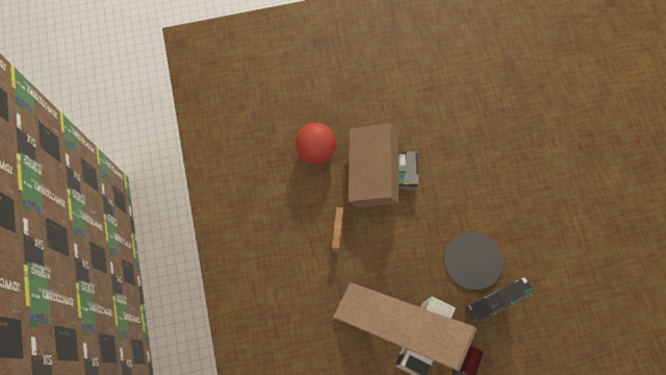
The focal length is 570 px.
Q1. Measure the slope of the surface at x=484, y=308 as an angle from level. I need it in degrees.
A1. 90°.

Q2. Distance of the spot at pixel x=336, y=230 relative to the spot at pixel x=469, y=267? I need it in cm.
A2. 21.7 centimetres.

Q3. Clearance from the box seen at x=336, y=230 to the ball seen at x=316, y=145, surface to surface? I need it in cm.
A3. 7.8 centimetres.

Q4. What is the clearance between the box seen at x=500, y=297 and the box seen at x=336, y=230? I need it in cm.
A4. 21.2 centimetres.

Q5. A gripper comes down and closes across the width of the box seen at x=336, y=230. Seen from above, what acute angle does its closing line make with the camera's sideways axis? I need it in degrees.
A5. 5°.

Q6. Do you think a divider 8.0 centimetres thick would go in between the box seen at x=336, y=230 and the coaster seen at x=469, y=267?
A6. Yes.

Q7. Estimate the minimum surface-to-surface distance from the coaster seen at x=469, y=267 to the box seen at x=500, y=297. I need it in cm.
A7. 1.1 centimetres.

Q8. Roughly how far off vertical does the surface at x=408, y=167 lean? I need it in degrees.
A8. 90°.

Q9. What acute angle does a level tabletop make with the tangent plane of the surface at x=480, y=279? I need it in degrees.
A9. 0°.

